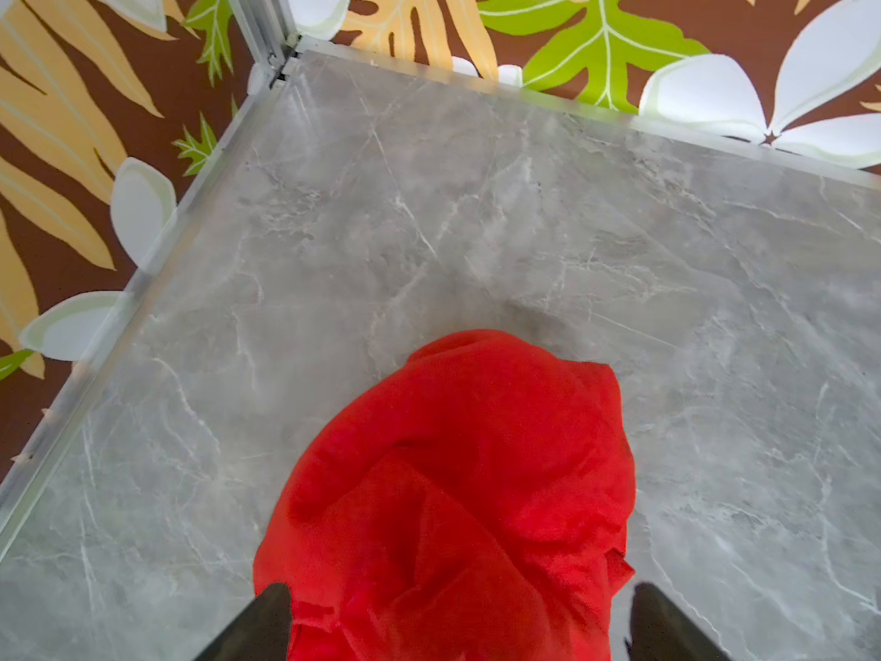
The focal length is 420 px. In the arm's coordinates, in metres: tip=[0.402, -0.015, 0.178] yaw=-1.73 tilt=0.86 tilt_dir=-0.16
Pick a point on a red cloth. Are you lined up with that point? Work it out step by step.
Red cloth: at (446, 536)
Where the gripper would land if lowered straight down: (455, 597)
Offset right in the picture ≈ -0.003 m
Offset up in the picture ≈ 0.018 m
Picture right, in the arm's axes = (cos(yaw), sin(yaw)) = (cos(-1.73), sin(-1.73)) = (-0.159, -0.987)
Picture up, in the arm's axes = (-sin(yaw), cos(yaw)) = (0.987, -0.159)
Move = offset right × picture right + offset up × picture up = -0.003 × (-0.159, -0.987) + 0.018 × (0.987, -0.159) = (0.018, 0.000) m
Target = tip + move = (0.402, -0.015) + (0.018, 0.000) = (0.420, -0.015) m
Length of the move = √(0.018² + 0.000²) = 0.018 m
Lined up (within 0.02 m)? 0.018 < 0.02, so yes
